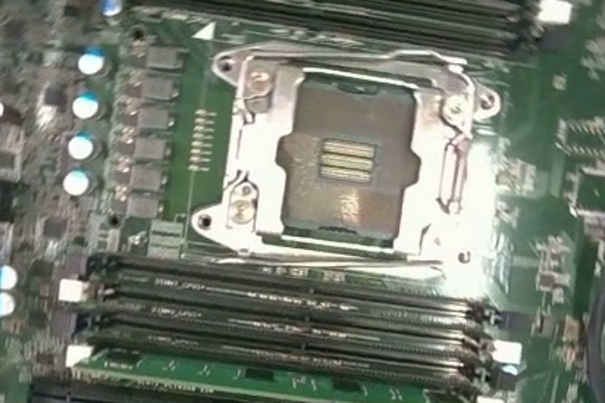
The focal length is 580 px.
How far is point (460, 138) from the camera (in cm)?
20.5
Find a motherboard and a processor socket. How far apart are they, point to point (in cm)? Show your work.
Motherboard: pixel (279, 144), depth ~ 20.5 cm
Processor socket: pixel (351, 141), depth ~ 20.6 cm
Gap across the image ~ 2.6 cm
Depth gap = 20.6 - 20.5 = 0.1 cm
Distance = sqrt(gap across the image**2 + depth gap**2) = sqrt(2.6**2 + 0.1**2) = 2.6 cm
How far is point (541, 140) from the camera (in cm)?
21.1
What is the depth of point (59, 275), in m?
0.209
